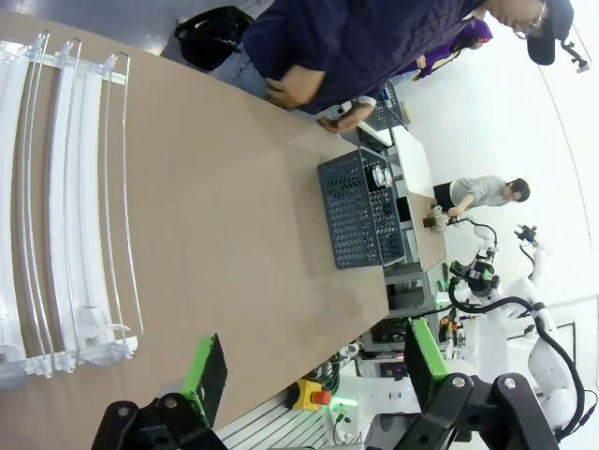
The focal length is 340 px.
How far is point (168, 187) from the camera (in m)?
0.46
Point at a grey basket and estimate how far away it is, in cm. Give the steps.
Pixel: (362, 217)
Opposite edges: (350, 153), (372, 265)
Size in the image = sqrt((372 - 350)^2 + (265 - 153)^2) = 114 px
True size: about 27.8 cm
Depth = focal length * true size / size in the image = 340 * 27.8 / 114 = 82.9 cm
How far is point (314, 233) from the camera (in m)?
0.80
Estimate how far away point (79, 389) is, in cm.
29.4
